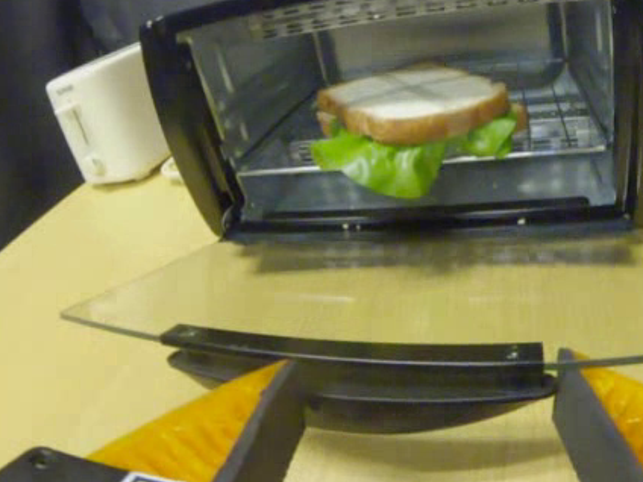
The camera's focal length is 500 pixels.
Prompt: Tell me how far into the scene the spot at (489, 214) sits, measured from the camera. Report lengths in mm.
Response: 294 millimeters

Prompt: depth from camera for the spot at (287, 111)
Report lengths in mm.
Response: 389 millimeters

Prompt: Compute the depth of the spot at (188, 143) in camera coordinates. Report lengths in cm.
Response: 31.3 centimeters

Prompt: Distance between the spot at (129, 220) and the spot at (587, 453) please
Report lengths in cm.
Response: 51.5 centimeters

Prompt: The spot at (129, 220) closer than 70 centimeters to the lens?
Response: yes

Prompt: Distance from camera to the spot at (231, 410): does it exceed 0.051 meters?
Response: yes

